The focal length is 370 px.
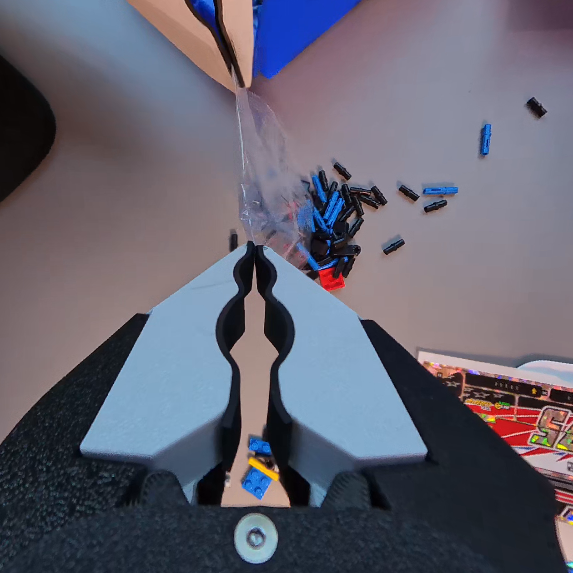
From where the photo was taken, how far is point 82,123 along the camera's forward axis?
296 mm

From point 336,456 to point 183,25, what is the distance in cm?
16.0

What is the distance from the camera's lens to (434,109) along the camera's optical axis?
0.301 m

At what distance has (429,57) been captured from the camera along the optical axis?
0.308m

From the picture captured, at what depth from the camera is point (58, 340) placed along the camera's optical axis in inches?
10.65

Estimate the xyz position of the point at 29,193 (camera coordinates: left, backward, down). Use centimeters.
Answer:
(21.5, -28.7, -7.7)

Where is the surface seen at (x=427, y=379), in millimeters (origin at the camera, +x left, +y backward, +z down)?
(-29, -82, 20)

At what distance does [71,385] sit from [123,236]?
236 millimetres

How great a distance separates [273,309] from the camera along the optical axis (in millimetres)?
103

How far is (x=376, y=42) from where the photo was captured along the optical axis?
309mm

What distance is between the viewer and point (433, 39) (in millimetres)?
310

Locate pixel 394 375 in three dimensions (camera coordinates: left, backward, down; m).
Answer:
(-0.023, -0.082, 0.019)

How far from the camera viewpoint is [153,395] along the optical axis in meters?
0.072

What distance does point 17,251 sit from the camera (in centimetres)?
28.0
